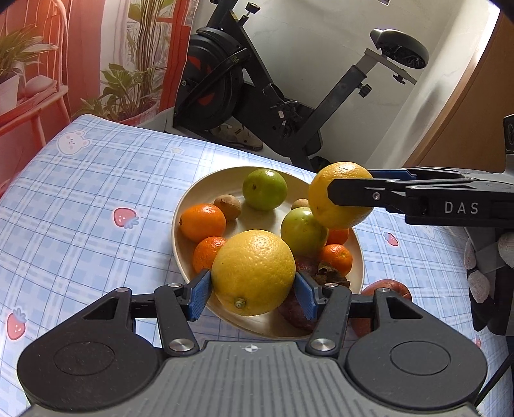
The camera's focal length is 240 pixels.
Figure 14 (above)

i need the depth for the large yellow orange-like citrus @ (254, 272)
Somewhere near 11.9 centimeters.
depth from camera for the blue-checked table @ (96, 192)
Around 22.2 centimeters.
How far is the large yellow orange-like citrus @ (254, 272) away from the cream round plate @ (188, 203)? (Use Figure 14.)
Somewhere around 12.5 centimeters.
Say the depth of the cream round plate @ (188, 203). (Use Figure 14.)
It's about 22.1 centimeters away.
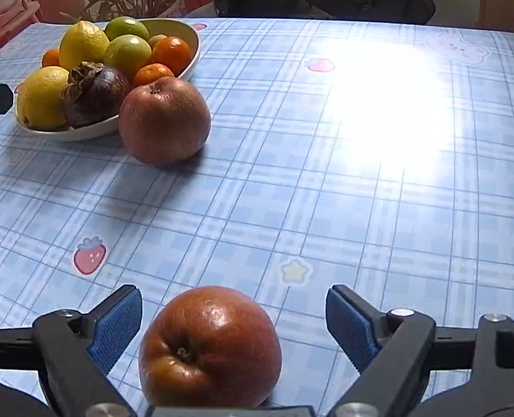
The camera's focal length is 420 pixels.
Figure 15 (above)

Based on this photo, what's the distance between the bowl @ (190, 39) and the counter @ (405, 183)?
Somewhere around 24.8 centimeters.
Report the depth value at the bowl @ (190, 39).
I'd estimate 38.0 centimeters.
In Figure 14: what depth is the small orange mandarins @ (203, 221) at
About 19.8 centimeters from the camera.
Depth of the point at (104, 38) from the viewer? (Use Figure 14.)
The point at (104, 38) sits about 43.5 centimeters away.
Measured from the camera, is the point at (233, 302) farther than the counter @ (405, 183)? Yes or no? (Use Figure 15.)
no
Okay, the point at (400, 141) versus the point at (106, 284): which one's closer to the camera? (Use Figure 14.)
That's the point at (106, 284).
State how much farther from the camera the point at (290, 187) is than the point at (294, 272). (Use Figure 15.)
Roughly 4.0 centimeters.
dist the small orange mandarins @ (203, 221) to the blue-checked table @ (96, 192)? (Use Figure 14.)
Best guess: 13.5 centimeters.
